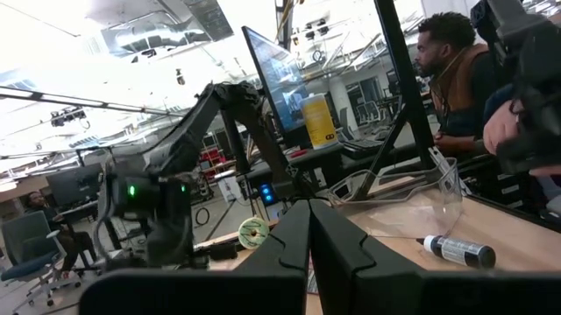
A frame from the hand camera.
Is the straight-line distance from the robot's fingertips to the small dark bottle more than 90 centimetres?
no

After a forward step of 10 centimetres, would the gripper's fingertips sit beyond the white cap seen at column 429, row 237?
no

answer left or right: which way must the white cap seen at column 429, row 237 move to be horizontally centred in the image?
left

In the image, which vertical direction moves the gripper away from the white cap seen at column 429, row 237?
up

